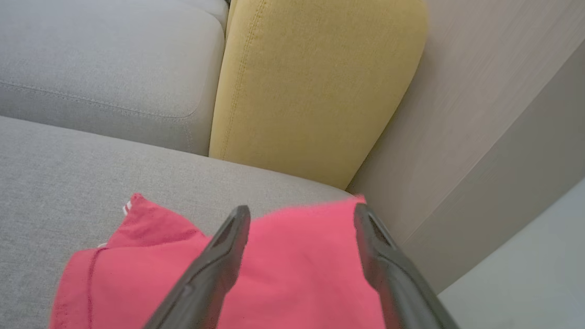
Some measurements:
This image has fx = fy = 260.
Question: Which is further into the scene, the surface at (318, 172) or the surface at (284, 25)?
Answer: the surface at (318, 172)

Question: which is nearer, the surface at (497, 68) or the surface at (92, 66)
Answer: the surface at (497, 68)

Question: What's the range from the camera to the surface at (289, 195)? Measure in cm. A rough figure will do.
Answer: 37 cm

